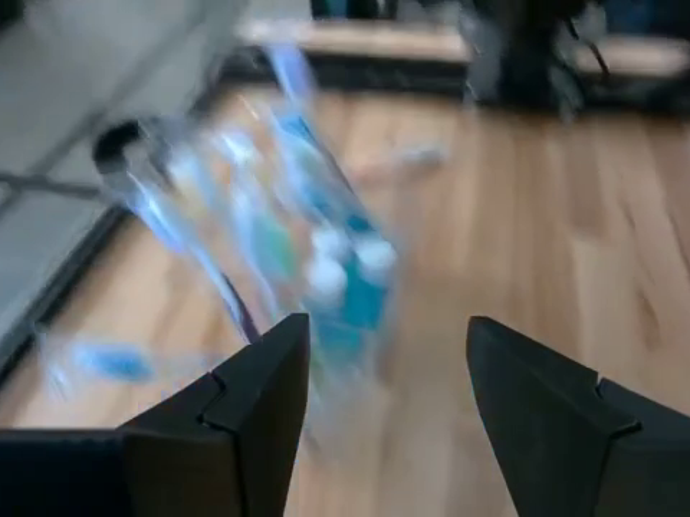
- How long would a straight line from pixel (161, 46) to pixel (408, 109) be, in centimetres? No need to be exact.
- 259 cm
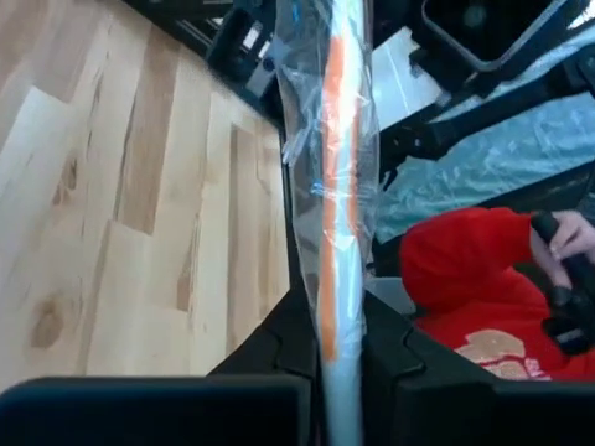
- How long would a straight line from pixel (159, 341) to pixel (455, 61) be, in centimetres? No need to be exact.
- 29 cm
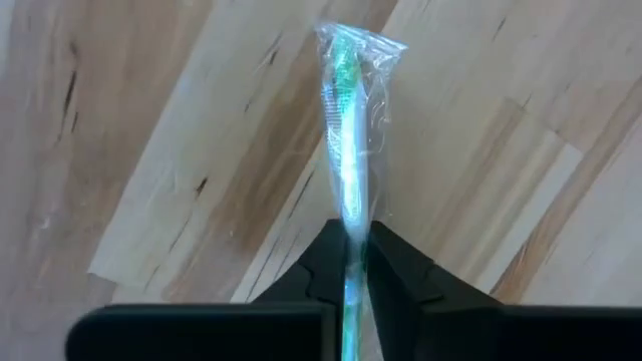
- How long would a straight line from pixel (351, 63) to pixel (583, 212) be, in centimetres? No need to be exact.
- 10 cm
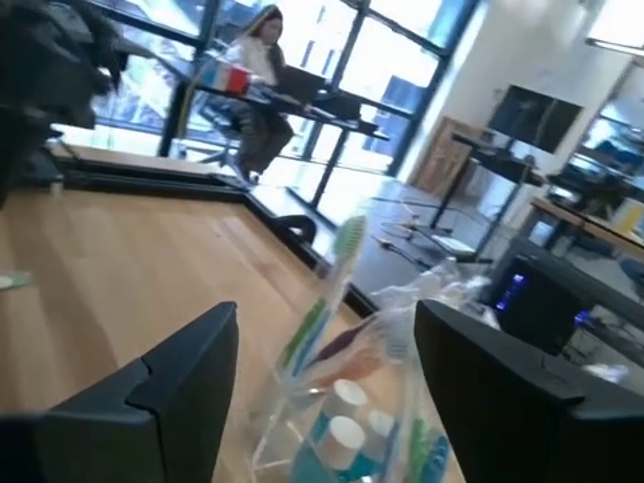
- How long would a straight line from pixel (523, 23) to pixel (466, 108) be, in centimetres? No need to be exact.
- 94 cm
